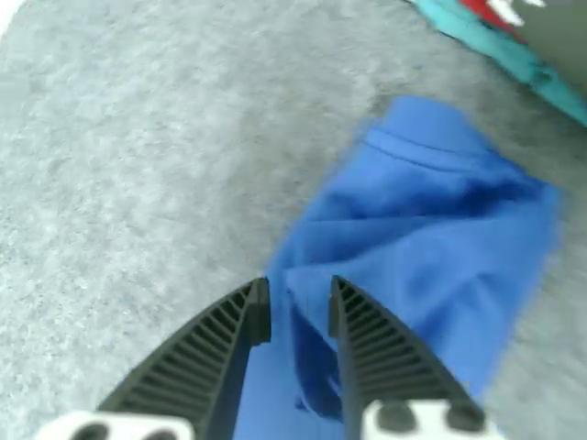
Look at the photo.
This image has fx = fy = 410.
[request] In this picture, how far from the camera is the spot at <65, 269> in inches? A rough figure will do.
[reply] 9
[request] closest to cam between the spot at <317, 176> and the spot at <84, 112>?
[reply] spot at <317, 176>
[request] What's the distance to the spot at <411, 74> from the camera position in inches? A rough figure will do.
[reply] 8
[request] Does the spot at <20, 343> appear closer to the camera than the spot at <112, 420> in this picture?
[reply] No.
